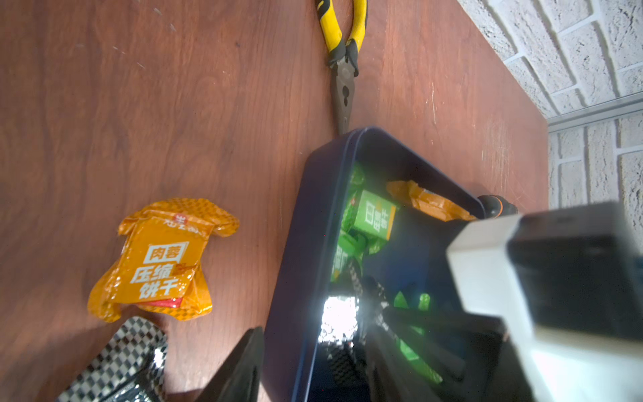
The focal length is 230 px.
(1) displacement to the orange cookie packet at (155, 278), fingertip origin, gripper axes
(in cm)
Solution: 8.0 centimetres left, 0.8 centimetres up, 2.1 centimetres forward
